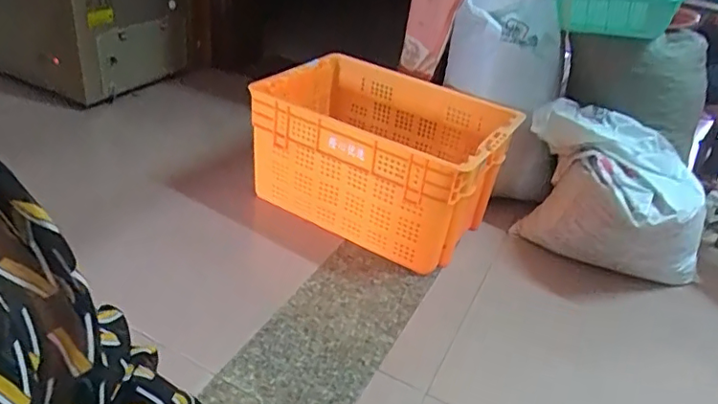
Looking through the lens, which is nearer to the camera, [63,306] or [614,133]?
[63,306]

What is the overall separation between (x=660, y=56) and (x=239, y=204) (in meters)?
1.324

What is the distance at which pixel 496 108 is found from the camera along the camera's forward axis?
1.468 metres

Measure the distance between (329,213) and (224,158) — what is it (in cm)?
59.8

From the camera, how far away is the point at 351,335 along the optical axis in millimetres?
1185

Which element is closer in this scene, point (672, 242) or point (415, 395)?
point (415, 395)

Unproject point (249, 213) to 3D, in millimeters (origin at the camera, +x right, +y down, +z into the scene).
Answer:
(-358, 39, 1836)

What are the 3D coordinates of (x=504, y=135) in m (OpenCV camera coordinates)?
(0.356, -0.162, 1.371)

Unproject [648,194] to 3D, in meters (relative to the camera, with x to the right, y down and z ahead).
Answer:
(0.687, -0.017, 1.333)

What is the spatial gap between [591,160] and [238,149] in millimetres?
1081

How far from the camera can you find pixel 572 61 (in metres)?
1.887

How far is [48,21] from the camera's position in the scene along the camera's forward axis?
1.682m

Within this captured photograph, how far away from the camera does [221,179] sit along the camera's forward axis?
6.079 ft

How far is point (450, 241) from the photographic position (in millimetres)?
1327

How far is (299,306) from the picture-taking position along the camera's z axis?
122.5 centimetres

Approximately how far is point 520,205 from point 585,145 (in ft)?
1.019

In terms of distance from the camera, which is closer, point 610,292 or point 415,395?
point 415,395

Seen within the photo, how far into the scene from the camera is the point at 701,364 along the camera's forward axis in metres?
1.404

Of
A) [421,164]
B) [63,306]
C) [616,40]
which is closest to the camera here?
[63,306]

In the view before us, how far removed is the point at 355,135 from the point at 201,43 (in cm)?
130.4

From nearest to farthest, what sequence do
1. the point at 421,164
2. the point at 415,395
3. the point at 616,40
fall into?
the point at 415,395 < the point at 421,164 < the point at 616,40

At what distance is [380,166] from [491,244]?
483 millimetres

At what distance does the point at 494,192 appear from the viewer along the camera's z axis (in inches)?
70.35
